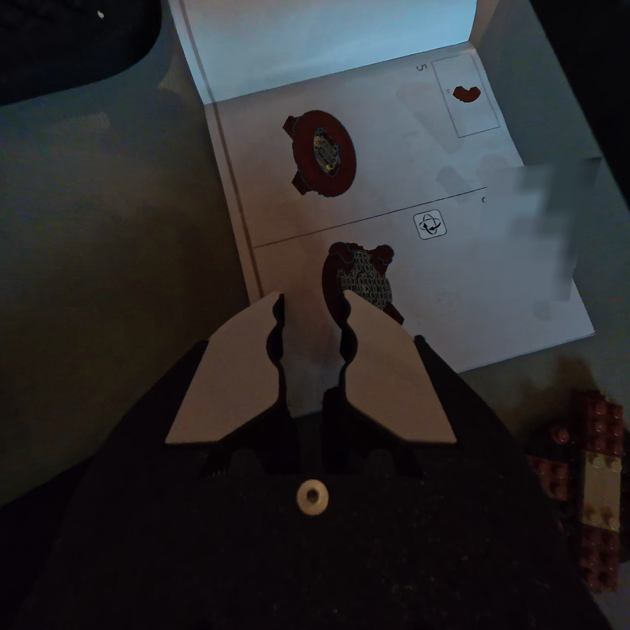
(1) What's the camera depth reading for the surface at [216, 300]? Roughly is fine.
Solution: 0.15 m
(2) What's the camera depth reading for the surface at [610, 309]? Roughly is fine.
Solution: 0.14 m
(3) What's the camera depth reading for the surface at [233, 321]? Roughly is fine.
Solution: 0.10 m
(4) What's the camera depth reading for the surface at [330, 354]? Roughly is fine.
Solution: 0.14 m
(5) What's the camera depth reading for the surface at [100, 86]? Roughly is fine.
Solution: 0.17 m
